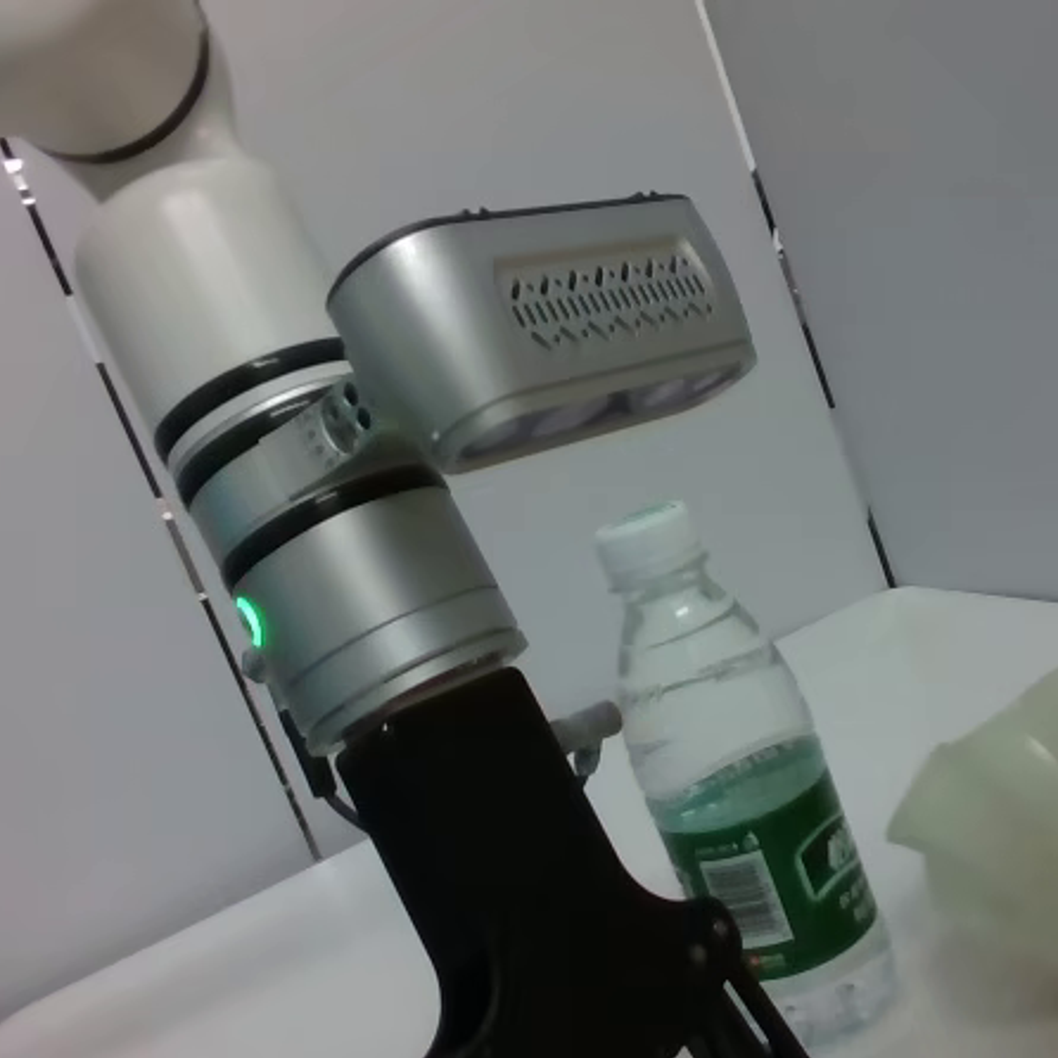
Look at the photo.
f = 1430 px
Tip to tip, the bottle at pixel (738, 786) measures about 18.1 cm.
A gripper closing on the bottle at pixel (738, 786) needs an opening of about 5.9 cm.
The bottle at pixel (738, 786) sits 44.7 cm from the camera.
